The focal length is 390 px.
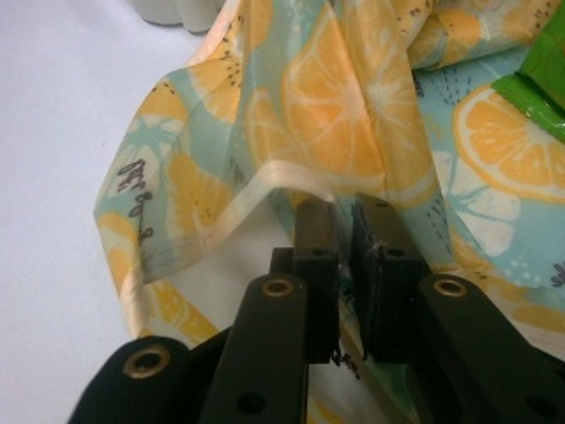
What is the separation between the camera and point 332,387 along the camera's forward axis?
0.266 ft

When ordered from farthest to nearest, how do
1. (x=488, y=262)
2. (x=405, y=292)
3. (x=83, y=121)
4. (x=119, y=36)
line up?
1. (x=119, y=36)
2. (x=83, y=121)
3. (x=488, y=262)
4. (x=405, y=292)

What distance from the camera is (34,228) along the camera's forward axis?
5.18 inches

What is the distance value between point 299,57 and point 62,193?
9.5cm

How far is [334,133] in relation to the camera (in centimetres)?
9.9

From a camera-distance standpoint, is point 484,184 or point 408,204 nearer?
point 408,204

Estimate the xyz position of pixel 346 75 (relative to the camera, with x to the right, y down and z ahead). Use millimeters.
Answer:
(15, -32, 89)

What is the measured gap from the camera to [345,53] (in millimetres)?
88

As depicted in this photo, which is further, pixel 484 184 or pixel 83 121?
pixel 83 121

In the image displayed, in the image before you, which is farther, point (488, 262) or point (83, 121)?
point (83, 121)

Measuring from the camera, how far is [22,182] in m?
0.142

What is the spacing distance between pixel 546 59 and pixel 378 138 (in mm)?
70

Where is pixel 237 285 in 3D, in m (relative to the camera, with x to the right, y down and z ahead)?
(-0.011, 0.018, 0.097)

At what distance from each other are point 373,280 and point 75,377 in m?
0.088

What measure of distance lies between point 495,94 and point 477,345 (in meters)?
0.108

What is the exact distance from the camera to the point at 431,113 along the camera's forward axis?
0.130 metres

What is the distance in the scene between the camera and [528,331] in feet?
0.247

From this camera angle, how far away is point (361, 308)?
7.7 centimetres

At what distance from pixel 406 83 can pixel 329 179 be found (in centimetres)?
2.9

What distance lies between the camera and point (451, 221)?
111 mm

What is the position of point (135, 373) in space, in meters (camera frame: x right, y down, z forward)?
(-0.021, 0.023, 0.055)

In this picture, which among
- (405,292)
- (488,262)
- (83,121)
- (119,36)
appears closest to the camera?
(405,292)
